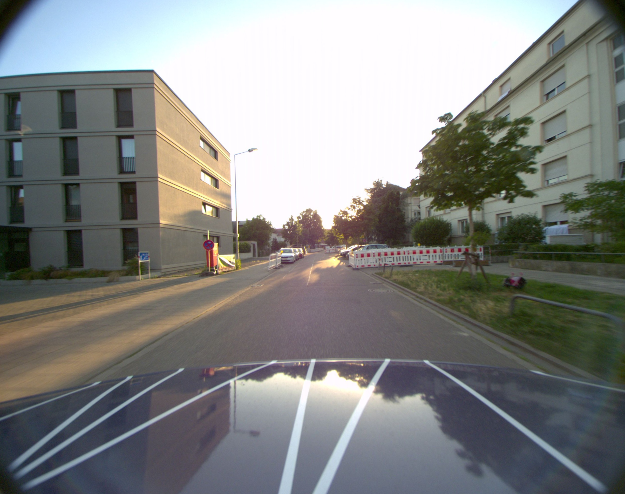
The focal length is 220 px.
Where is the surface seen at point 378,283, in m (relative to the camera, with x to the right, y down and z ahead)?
(2.79, 1.45, 9.42)

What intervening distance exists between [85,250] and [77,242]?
90cm

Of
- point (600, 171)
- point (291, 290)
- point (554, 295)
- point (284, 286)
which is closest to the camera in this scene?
point (554, 295)

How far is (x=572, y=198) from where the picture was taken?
447 inches

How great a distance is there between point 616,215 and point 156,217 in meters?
22.5

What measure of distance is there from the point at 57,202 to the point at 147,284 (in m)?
9.54

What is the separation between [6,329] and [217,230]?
17.2 meters

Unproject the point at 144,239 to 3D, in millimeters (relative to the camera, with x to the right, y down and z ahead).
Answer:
(-10577, -639, 13702)

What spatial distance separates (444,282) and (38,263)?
22780 mm

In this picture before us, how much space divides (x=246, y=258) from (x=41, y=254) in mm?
18523

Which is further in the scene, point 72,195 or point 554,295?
point 72,195

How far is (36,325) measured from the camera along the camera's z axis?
5217 millimetres

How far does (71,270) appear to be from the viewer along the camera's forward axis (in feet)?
42.1

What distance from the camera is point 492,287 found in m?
6.58

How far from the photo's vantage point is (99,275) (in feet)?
39.6

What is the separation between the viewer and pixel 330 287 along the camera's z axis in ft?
28.0

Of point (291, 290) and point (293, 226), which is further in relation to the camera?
point (293, 226)

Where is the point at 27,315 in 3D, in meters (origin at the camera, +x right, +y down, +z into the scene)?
(-8.02, 1.85, 6.15)

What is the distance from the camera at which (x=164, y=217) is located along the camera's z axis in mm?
14274

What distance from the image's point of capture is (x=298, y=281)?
413 inches

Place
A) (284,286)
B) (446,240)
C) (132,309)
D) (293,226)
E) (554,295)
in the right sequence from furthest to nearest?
1. (293,226)
2. (446,240)
3. (284,286)
4. (132,309)
5. (554,295)

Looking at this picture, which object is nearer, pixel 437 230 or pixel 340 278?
pixel 340 278

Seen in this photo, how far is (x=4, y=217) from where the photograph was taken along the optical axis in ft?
44.9
